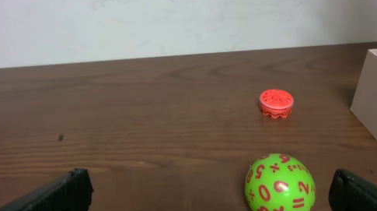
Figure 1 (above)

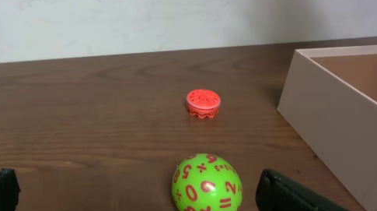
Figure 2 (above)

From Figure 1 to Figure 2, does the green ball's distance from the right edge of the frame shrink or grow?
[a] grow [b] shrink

[a]

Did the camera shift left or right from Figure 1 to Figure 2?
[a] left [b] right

[b]

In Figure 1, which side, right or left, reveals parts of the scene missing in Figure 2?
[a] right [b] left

[b]

